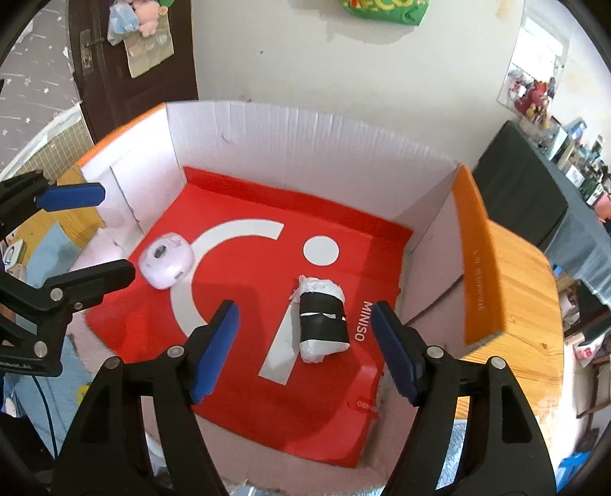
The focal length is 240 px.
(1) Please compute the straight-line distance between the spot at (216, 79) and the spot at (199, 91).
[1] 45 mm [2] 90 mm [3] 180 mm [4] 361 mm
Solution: [3] 180 mm
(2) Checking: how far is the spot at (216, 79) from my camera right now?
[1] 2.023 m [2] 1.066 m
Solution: [2] 1.066 m
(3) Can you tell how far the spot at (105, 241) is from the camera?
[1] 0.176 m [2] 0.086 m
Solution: [1] 0.176 m
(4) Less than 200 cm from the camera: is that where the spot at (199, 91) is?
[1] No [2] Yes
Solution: [2] Yes
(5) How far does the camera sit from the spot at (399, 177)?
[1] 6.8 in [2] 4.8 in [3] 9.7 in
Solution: [1] 6.8 in
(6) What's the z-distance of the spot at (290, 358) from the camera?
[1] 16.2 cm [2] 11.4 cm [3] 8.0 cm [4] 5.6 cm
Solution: [1] 16.2 cm
